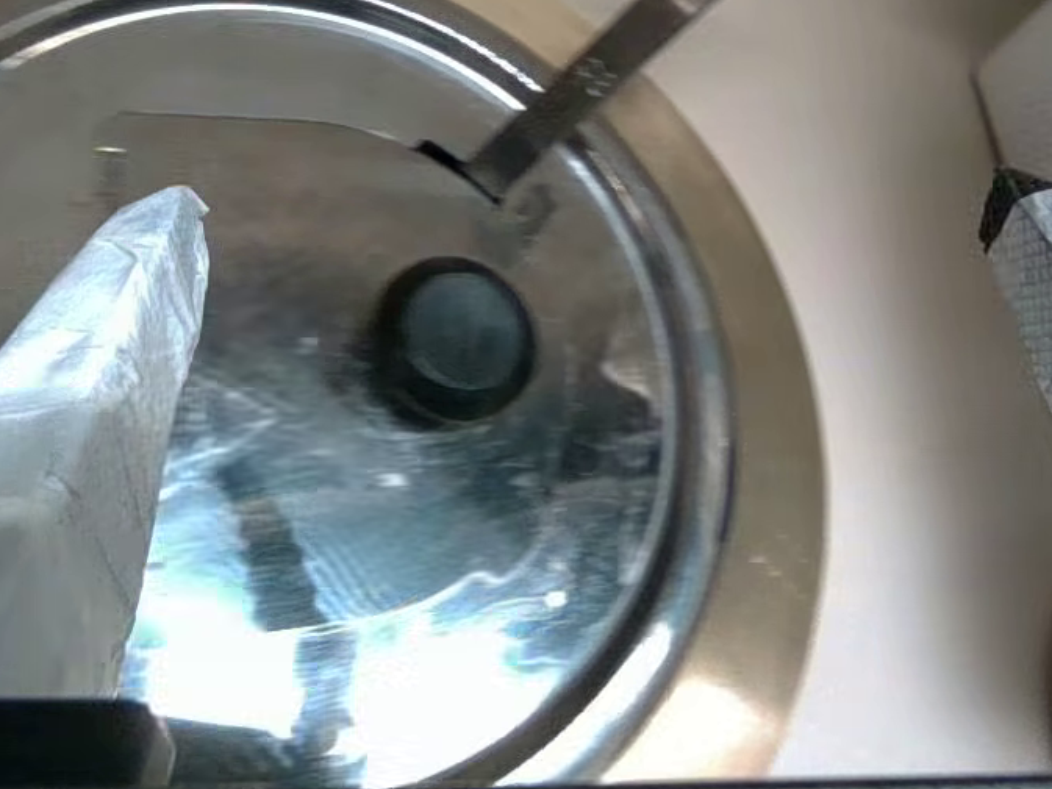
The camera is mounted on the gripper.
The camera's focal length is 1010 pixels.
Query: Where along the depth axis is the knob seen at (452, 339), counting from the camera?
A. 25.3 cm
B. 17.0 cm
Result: A. 25.3 cm
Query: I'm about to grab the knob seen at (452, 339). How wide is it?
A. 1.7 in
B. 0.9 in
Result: A. 1.7 in
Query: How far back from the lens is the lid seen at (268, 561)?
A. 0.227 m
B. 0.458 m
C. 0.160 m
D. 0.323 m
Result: A. 0.227 m
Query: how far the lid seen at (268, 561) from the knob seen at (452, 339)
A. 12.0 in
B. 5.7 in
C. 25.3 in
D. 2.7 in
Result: D. 2.7 in
